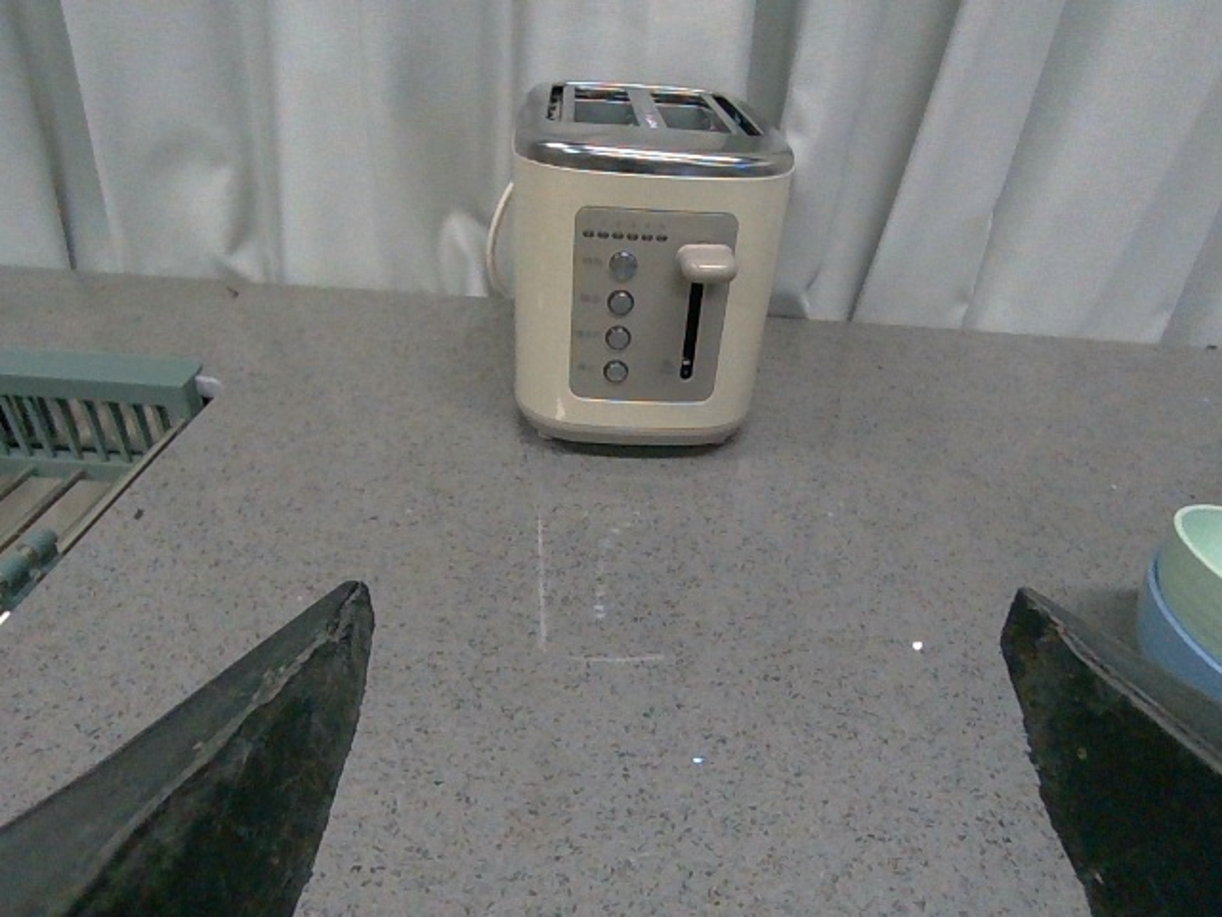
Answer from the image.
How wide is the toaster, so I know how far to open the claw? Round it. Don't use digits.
Fourteen centimetres
